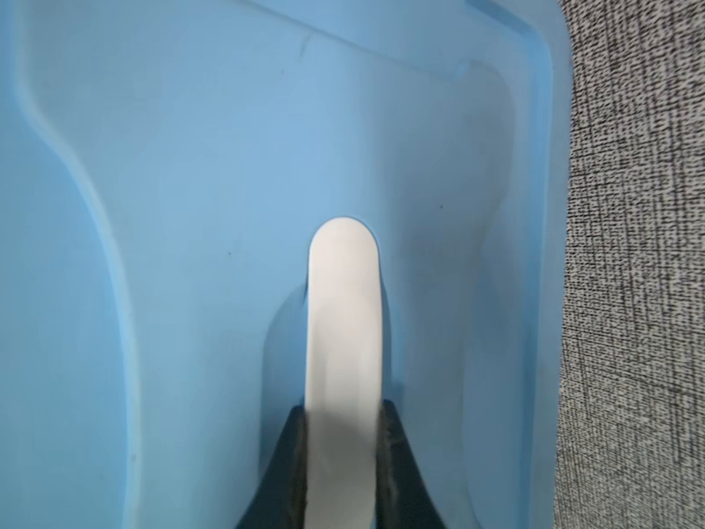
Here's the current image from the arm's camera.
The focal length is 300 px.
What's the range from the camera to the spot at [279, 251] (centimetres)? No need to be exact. That's 9 centimetres.
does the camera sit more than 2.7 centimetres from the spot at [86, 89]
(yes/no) yes
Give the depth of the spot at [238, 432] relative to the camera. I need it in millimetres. Close to 84 millimetres.
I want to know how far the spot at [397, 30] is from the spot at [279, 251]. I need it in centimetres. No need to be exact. Roughly 8 centimetres in a straight line.
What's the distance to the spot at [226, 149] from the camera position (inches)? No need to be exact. About 3 inches from the camera.
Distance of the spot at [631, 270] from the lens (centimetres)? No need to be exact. It's about 29 centimetres away.
